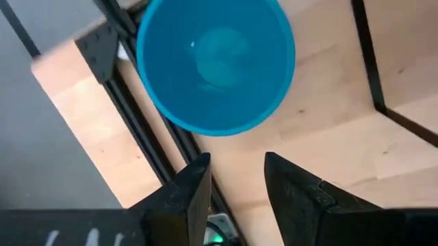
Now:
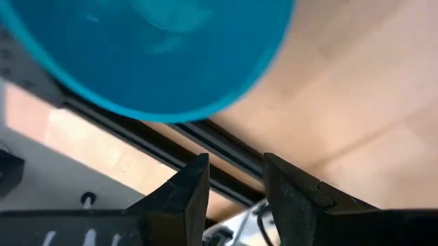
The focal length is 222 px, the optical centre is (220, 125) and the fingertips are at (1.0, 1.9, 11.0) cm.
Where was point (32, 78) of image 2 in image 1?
[98, 57]
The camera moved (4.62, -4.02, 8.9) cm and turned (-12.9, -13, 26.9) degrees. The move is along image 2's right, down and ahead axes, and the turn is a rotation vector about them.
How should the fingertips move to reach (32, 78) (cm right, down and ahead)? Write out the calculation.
Same point in image 1: (98, 57)
Lens distortion: small
Corrected for the turn = (98, 57) rotated by (12.9, 13, -26.9) degrees = (123, 61)
Parallax in x = 123 - 32 = 91 px
Pixels from centre = 123 - 220 = -97 px
Depth = (focal length * move right - pixels from centre * move ahead) / parallax = (222 * 4.62 - (-97) * 8.9) / 91 = (1025.64 - (-863.3)) / 91 = 1888.94 / 91 = 20.8 cm
Right of the camera ~ -17.9 cm
Down from the camera ~ -4.4 cm
From the fingertips = (right, down, depth) - fingertips = (-17.9, -4.4, 20.8) - (1.0, 1.9, 11.0) = (-18.9, -6.3, 9.8) cm
Between the fingers? no
